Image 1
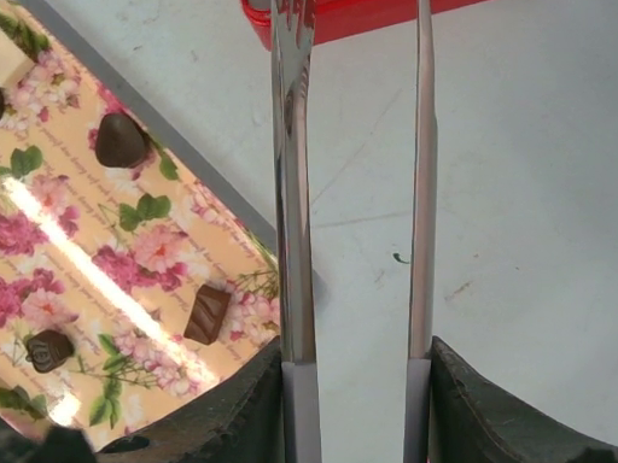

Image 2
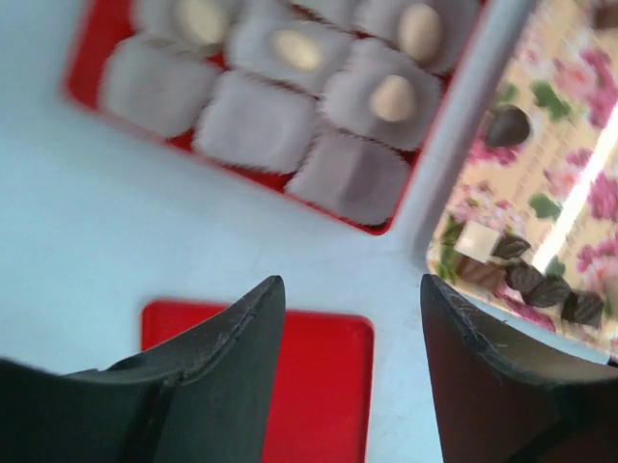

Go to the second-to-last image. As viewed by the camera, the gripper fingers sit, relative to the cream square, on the right.
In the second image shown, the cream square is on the right.
